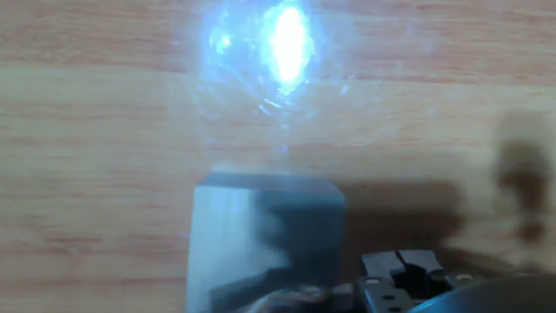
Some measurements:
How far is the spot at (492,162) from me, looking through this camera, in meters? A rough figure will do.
0.28
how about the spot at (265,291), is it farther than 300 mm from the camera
No.
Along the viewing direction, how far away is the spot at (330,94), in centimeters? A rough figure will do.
27
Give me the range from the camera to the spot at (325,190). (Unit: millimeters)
235
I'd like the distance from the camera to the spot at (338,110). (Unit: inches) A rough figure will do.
11
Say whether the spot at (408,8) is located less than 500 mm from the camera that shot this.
Yes.
